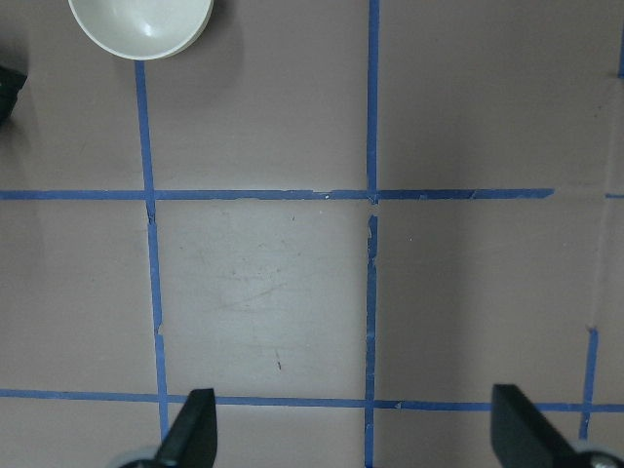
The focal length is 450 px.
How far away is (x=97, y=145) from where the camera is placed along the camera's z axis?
481 millimetres

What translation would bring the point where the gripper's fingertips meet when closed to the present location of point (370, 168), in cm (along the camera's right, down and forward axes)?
(4.5, -12.8, 30.9)

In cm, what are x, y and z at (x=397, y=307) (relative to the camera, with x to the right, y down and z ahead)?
(9.0, 7.8, 49.3)

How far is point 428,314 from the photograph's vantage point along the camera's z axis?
1.616 ft

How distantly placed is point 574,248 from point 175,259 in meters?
0.424

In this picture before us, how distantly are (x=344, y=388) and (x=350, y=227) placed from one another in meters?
0.185

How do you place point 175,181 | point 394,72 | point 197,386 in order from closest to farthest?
point 394,72 < point 175,181 < point 197,386

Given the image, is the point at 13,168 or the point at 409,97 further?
the point at 13,168

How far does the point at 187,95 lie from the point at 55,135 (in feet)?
0.496

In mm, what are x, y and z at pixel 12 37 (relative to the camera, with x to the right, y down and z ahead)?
(-313, -205, 465)

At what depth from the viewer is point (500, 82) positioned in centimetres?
44.7

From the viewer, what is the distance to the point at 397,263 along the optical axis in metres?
0.485

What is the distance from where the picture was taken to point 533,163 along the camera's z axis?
1.501 feet

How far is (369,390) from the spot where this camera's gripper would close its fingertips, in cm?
37.4

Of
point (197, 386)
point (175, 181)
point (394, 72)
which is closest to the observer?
point (394, 72)

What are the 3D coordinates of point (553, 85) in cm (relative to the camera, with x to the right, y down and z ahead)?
(23.5, -14.8, 44.4)

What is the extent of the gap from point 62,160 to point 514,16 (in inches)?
19.06

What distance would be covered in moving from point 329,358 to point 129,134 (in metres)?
0.325

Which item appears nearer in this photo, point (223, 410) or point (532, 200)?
point (532, 200)

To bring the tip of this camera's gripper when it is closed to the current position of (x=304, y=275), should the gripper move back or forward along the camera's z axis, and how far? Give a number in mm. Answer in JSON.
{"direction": "forward", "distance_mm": 333}

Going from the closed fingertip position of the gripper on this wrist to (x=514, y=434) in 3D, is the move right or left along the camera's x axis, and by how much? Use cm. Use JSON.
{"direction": "right", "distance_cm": 4.4}

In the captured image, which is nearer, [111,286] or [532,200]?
[532,200]

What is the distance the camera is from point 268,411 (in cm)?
52.3

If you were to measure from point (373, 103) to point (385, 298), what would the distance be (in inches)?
8.11

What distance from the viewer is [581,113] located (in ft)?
1.466

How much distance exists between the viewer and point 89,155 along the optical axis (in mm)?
483

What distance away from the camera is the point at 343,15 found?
0.445m
